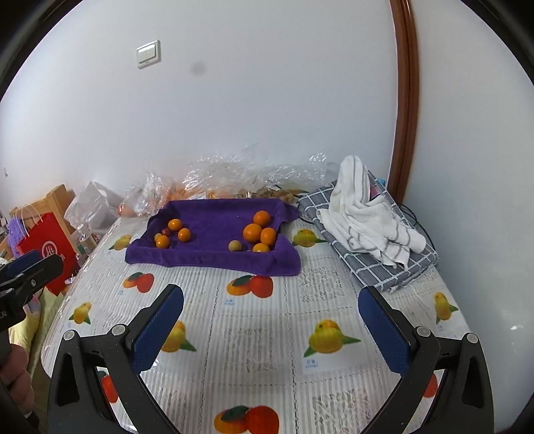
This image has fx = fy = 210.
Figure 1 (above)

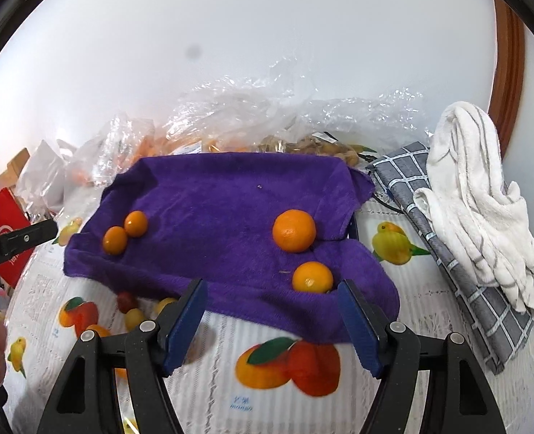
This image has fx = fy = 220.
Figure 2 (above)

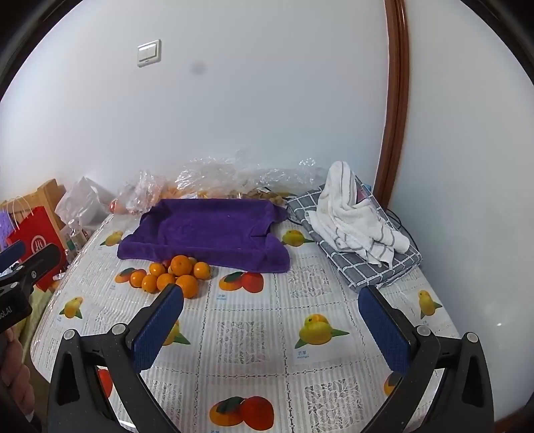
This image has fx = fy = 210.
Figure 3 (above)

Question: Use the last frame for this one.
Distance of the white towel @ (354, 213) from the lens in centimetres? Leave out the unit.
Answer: 40.3

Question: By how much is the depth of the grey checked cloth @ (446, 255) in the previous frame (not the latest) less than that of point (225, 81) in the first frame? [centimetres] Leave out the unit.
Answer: 29.3

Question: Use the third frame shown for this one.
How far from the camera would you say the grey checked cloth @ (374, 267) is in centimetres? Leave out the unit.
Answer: 37.1

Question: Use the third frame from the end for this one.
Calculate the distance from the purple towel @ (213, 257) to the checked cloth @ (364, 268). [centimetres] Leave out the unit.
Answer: 28.3

